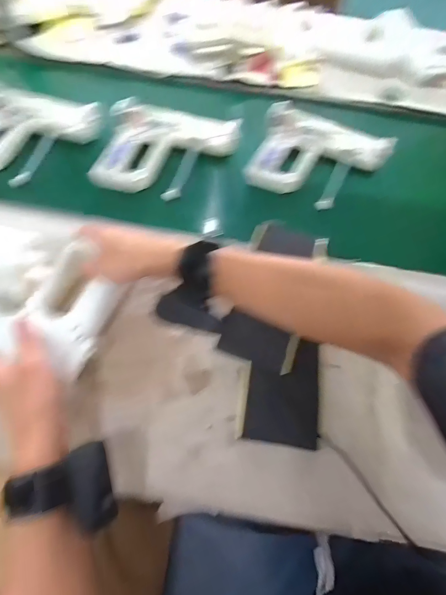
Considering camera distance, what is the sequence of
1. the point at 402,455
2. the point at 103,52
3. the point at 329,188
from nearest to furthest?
1. the point at 402,455
2. the point at 329,188
3. the point at 103,52

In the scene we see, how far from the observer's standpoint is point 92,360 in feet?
1.286

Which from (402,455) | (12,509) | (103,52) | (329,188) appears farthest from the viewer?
(103,52)

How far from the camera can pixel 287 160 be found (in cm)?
59.1

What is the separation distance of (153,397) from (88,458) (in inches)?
4.87

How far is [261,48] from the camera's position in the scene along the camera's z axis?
72.1 cm

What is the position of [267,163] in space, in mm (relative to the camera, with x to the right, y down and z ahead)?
(79, -238, 569)

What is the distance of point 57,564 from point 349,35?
1071 millimetres

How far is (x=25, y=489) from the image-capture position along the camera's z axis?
0.267 metres

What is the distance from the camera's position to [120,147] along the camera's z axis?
551mm

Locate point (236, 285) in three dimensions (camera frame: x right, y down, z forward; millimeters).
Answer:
(14, -12, 327)

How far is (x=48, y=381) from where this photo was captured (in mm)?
303

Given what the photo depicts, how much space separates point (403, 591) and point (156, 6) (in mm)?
1184

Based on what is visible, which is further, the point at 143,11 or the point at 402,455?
the point at 143,11

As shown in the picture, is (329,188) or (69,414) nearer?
(69,414)

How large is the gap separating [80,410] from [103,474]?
11.2 cm

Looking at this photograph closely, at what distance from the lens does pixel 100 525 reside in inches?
10.78

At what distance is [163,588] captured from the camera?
1.407 ft

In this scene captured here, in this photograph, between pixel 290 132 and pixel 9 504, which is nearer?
pixel 9 504

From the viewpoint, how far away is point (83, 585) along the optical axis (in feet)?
0.842

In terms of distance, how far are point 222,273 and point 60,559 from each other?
276mm

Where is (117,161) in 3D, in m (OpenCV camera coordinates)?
(-0.178, -0.231, 0.544)

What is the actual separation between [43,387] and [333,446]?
310 millimetres
